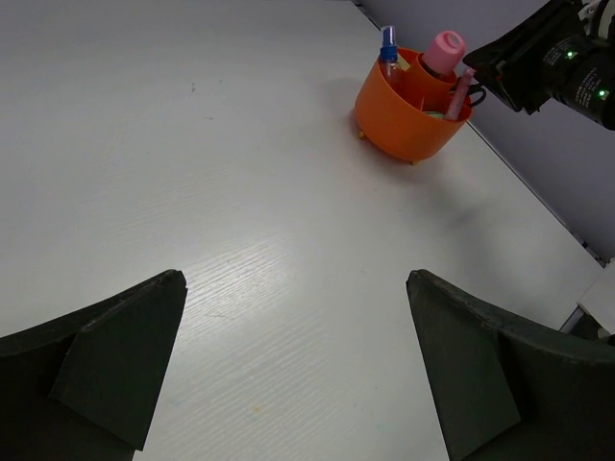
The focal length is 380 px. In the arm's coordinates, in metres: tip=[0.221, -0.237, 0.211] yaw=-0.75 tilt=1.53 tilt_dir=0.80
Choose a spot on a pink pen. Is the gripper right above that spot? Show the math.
Pink pen: at (464, 84)
Going straight down, the gripper lands at: (218, 394)
Offset right in the image ≈ 0.241 m
Offset up in the image ≈ 0.362 m
Image right, in the arm's axes = (cos(yaw), sin(yaw)) = (cos(-0.75), sin(-0.75)) = (0.732, -0.682)
Image up, in the arm's axes = (-sin(yaw), cos(yaw)) = (0.682, 0.732)
Move = offset right · image right + offset up · image up = 0.241 · (0.732, -0.682) + 0.362 · (0.682, 0.732) = (0.423, 0.101) m
Goal = tip + move = (0.221, -0.237) + (0.423, 0.101) = (0.644, -0.136) m
Length of the move = √(0.423² + 0.101²) = 0.435 m
Lined up (within 0.02 m)? 0.435 ≥ 0.02, so no
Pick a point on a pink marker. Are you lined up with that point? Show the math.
Pink marker: at (445, 53)
Going straight down, the gripper lands at: (218, 394)
Offset right in the image ≈ 0.195 m
Offset up in the image ≈ 0.366 m
Image right, in the arm's axes = (cos(yaw), sin(yaw)) = (cos(-0.75), sin(-0.75)) = (0.732, -0.682)
Image up, in the arm's axes = (-sin(yaw), cos(yaw)) = (0.682, 0.732)
Move = offset right · image right + offset up · image up = 0.195 · (0.732, -0.682) + 0.366 · (0.682, 0.732) = (0.392, 0.135) m
Goal = tip + move = (0.221, -0.237) + (0.392, 0.135) = (0.613, -0.102) m
Length of the move = √(0.392² + 0.135²) = 0.415 m
Lined up (within 0.02 m)? 0.415 ≥ 0.02, so no
